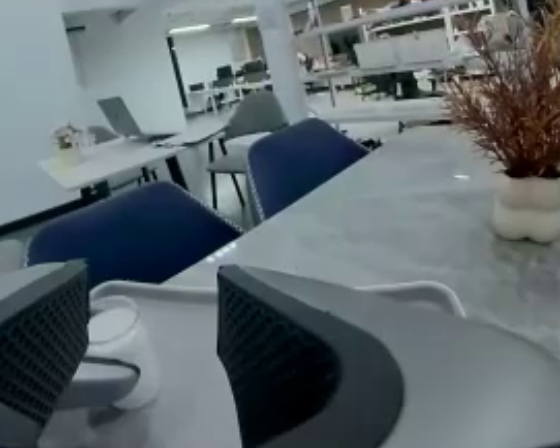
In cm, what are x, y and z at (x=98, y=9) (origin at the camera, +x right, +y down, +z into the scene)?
(-239.6, -296.5, 312.7)

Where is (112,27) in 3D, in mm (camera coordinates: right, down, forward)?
(-2667, -3260, 4003)

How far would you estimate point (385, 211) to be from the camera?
52.4 centimetres

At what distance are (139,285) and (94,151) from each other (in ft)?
3.970

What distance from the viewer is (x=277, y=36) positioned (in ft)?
8.679

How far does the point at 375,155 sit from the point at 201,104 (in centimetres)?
707.7

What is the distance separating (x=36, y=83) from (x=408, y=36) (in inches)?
122.56

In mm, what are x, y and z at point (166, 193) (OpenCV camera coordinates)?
(-204, -50, 555)

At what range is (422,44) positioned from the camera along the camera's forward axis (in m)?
2.098

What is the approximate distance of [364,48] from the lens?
2332 mm

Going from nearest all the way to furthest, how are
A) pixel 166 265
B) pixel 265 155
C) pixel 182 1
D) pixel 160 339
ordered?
pixel 160 339 → pixel 166 265 → pixel 265 155 → pixel 182 1

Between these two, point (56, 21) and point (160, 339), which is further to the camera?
point (56, 21)

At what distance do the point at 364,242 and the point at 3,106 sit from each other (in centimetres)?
285.7

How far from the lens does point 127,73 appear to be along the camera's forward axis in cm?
447.4

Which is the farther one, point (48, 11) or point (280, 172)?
point (48, 11)

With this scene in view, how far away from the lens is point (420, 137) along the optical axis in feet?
2.594

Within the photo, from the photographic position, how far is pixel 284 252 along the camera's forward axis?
0.465 m

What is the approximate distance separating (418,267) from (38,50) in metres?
3.033

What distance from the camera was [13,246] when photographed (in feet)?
3.496

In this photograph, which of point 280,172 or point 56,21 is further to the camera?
point 56,21

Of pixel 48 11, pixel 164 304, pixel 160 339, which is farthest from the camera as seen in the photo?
pixel 48 11

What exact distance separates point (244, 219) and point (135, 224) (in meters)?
1.741

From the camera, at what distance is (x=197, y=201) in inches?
23.38
